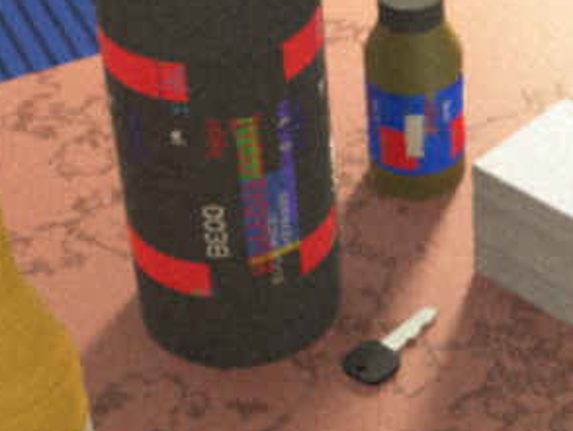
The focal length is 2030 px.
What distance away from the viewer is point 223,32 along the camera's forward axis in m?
0.744

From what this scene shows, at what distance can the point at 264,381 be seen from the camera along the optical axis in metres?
0.844

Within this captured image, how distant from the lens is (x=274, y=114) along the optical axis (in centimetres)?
77.6

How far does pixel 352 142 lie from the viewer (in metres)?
0.965

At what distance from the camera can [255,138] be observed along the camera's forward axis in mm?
778

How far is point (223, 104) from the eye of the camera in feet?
2.509

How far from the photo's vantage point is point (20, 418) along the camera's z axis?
0.636m

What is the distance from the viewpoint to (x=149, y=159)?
0.792m
